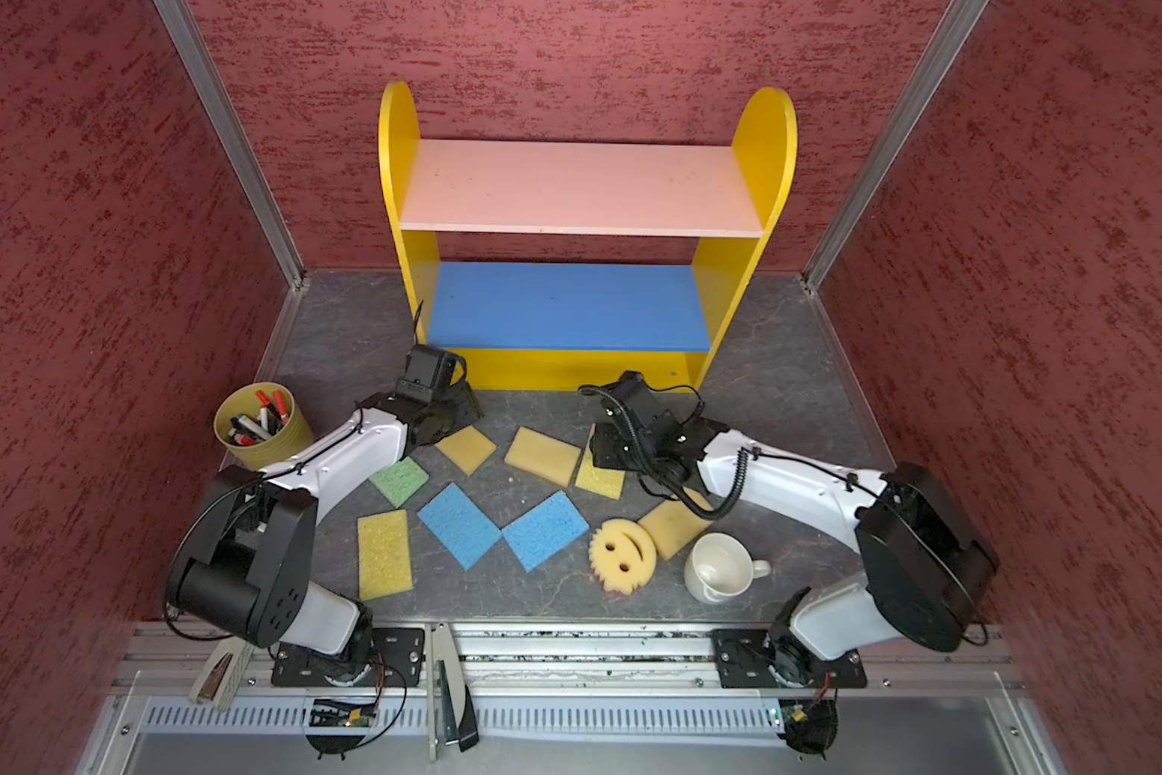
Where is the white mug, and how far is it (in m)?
(719, 568), 0.828 m
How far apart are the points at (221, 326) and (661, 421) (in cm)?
80.3
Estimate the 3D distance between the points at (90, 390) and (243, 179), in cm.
51.4
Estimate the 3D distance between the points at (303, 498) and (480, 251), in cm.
84.0
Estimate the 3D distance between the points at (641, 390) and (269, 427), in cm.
61.2
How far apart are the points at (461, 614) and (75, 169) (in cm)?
77.9
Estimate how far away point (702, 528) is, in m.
0.85
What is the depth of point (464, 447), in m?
0.95
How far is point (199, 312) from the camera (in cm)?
91.9
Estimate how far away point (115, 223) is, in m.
0.73
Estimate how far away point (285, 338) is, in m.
1.15
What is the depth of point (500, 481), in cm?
92.0
